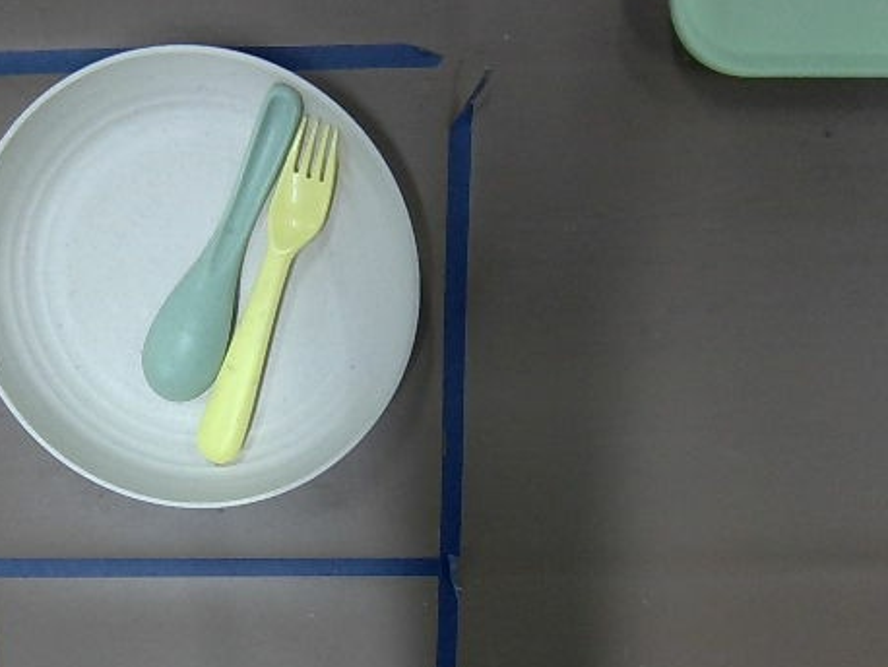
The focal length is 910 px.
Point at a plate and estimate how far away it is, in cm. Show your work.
Pixel: (103, 192)
Edges: (190, 47), (190, 507)
Span in pixels = 507 - 47 = 460 px
Physical span ~ 20.6 cm
Depth = focal length * physical span / span in pixels = 910 * 20.6 / 460 = 40.8 cm
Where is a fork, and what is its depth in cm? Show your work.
Pixel: (311, 169)
Edges: (218, 462), (325, 123)
Span in pixels = sqrt((325 - 218)**2 + (462 - 123)**2) = 355 px
Physical span ~ 16.2 cm
Depth = focal length * physical span / span in pixels = 910 * 16.2 / 355 = 41.5 cm
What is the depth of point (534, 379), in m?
0.43
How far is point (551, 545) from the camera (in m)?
0.45
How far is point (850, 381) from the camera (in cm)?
42.6
